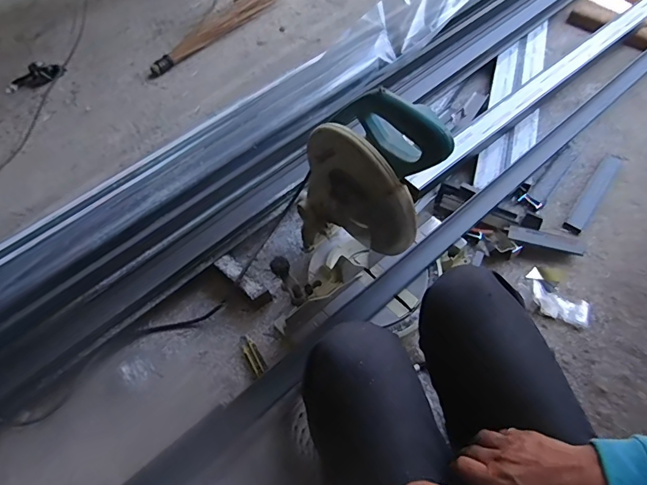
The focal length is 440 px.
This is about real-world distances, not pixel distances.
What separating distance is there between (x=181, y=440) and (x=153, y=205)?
0.55 metres

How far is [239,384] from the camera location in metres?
0.97

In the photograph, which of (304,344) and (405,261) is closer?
(304,344)

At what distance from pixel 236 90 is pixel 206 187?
509mm

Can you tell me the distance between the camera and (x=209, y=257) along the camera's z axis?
1.11m

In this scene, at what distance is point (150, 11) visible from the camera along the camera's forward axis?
1810 mm

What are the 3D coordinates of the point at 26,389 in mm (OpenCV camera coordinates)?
(-598, 298, 955)

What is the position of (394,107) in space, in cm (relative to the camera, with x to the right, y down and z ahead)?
(11.1, -20.8, 67.3)

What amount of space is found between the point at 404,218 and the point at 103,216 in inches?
30.66

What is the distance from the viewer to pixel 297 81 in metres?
1.33

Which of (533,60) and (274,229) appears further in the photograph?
(533,60)

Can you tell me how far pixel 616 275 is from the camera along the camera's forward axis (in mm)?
1033

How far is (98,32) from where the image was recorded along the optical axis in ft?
5.70

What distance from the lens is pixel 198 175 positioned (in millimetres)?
1180

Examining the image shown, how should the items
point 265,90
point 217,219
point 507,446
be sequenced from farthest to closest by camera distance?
point 265,90 → point 217,219 → point 507,446

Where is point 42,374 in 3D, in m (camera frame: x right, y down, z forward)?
(-0.580, 0.273, 0.976)

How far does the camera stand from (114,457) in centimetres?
93.7

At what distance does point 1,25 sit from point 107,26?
1.102 ft

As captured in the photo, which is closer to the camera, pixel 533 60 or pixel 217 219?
pixel 217 219

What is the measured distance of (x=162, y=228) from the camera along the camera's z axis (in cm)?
113.1

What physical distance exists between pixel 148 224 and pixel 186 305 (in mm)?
218

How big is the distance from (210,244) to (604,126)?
3.899 feet

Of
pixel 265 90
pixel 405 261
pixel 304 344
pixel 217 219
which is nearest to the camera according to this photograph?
pixel 304 344
